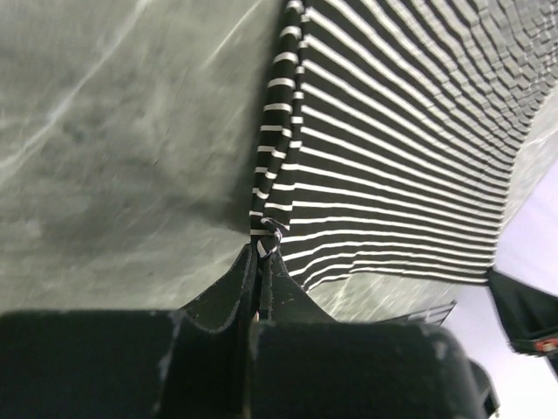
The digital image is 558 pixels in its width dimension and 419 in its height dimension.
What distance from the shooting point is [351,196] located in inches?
9.77

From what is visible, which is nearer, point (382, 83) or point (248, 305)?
point (248, 305)

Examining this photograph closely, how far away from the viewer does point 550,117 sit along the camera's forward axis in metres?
0.47

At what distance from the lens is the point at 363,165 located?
0.779 ft

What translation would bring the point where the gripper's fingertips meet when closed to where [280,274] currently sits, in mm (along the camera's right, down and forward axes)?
(7, 2, -42)

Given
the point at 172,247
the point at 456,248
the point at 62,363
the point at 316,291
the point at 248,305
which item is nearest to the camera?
the point at 62,363

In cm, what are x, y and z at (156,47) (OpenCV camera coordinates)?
(-4.4, -5.9, 12.2)

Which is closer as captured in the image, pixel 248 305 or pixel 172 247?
pixel 248 305

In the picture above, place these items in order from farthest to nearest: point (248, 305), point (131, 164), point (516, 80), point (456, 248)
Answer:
1. point (456, 248)
2. point (516, 80)
3. point (131, 164)
4. point (248, 305)

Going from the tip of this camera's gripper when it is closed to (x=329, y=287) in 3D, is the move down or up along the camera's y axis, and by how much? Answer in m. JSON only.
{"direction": "down", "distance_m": 0.052}

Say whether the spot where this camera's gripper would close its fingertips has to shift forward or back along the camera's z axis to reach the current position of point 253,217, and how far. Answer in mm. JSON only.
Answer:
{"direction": "forward", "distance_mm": 31}

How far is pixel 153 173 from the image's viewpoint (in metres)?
0.15

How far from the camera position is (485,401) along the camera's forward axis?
45.7 centimetres

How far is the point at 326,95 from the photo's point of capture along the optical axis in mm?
185

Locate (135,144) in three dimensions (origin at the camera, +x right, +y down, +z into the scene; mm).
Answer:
(-57, -27, 136)

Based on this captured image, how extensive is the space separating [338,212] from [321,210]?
0.81 inches

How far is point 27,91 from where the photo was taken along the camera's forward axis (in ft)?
0.35

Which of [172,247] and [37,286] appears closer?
[37,286]

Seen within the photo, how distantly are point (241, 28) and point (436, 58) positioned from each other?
0.15m

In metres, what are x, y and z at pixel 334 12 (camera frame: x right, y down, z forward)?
(0.027, -0.094, 0.160)

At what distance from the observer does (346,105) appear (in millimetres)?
198

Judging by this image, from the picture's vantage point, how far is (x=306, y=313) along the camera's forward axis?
0.08 m

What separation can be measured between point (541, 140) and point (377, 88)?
44.9 cm

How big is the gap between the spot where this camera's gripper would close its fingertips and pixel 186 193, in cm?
4.8

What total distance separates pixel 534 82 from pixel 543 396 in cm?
60.1

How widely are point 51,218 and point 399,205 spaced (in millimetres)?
257

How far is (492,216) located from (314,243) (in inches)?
11.76
